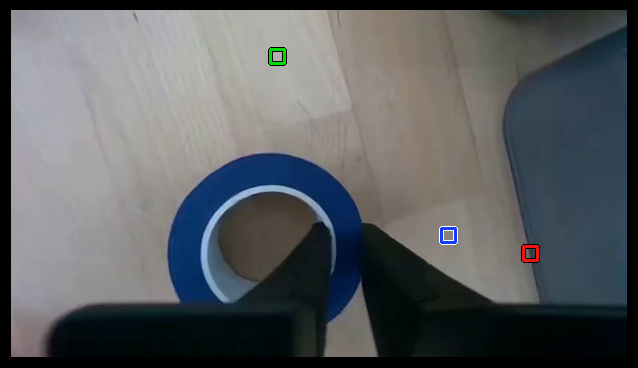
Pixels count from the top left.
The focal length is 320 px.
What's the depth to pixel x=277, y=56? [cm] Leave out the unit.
12.2

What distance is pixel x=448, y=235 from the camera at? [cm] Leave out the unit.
13.5

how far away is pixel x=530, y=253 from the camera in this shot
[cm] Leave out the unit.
13.7

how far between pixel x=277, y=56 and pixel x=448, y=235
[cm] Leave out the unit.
10.1

